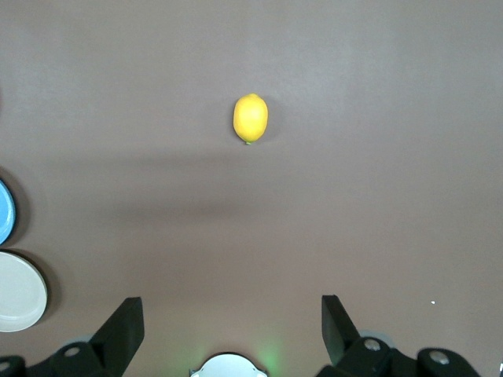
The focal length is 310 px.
[INFO] the lemon at x=250, y=110 length: 9.0 cm.
[INFO] camera proximity the lemon at x=250, y=110 vs the blue plate at x=8, y=208: The lemon.
[INFO] the lemon at x=250, y=110 width (real): 6.1 cm.
